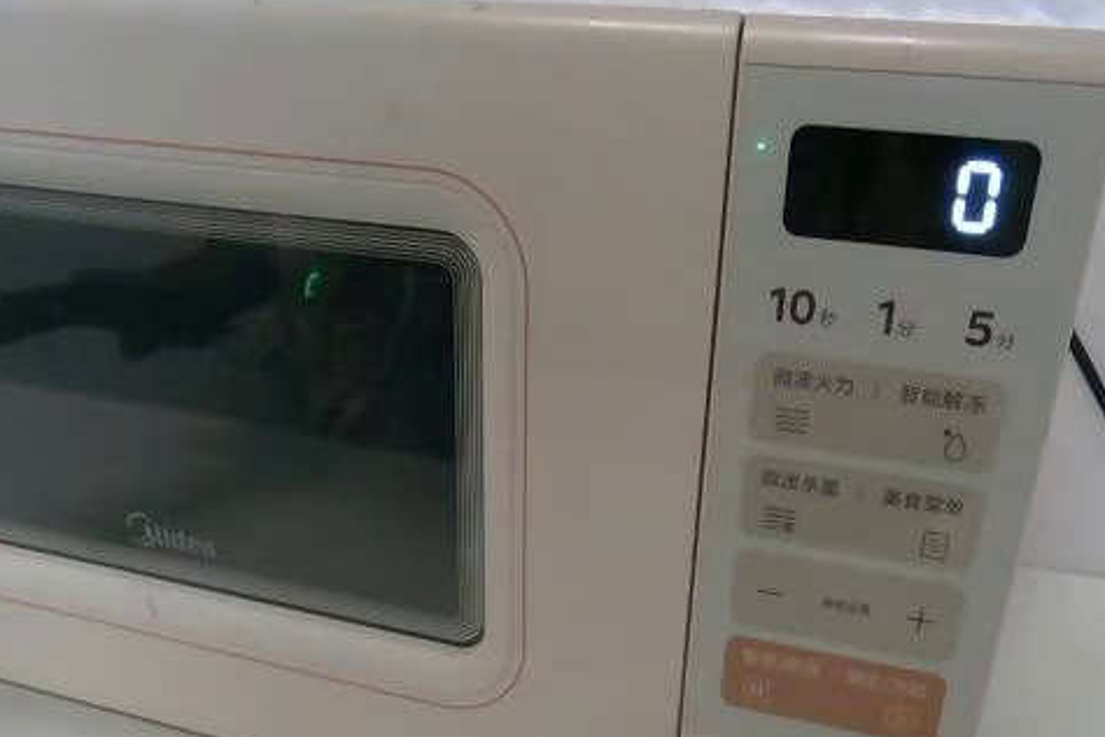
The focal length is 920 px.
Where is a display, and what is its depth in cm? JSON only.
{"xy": [915, 194], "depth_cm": 20.0}
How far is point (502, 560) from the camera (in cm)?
26.6
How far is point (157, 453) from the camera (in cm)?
29.5
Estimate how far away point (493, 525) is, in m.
0.26
